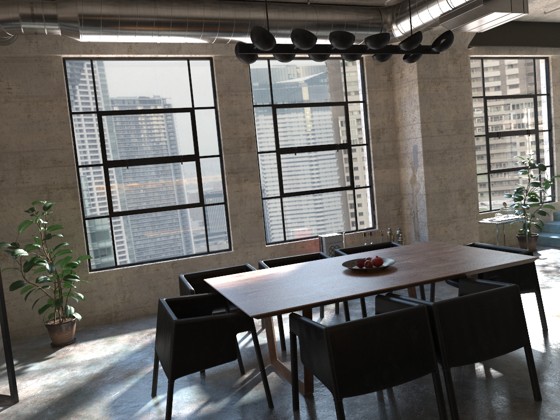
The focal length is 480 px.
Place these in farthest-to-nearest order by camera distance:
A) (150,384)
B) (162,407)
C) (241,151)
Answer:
(241,151) → (150,384) → (162,407)

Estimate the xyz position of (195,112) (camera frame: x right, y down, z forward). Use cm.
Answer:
(-108, -125, 622)

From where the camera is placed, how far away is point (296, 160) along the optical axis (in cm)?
676

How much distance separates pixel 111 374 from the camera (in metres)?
4.20

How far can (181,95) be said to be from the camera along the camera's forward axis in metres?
6.14

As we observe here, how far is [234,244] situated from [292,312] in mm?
3344

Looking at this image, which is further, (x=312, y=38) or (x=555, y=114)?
(x=555, y=114)

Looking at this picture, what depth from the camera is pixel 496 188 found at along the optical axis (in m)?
8.12

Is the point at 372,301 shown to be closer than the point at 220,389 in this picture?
No

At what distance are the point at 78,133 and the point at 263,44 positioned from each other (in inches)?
130

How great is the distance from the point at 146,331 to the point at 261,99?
3.30 meters

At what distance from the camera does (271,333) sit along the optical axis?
4.08 meters

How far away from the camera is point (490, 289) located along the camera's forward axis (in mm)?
3369

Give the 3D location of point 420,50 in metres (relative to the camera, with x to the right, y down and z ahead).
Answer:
(1.19, -1.36, 4.11)

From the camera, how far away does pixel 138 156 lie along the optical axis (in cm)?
598

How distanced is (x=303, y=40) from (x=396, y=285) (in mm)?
1843

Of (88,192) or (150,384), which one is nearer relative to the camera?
(150,384)

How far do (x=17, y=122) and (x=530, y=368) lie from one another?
547cm

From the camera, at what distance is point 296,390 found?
3.25m

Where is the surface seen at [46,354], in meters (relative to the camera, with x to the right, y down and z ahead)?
(-2.36, 1.45, 4.89)

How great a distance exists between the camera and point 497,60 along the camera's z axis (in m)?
8.02

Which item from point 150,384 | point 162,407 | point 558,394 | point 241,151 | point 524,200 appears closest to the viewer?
point 558,394

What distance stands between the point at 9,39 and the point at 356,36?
4.03 m
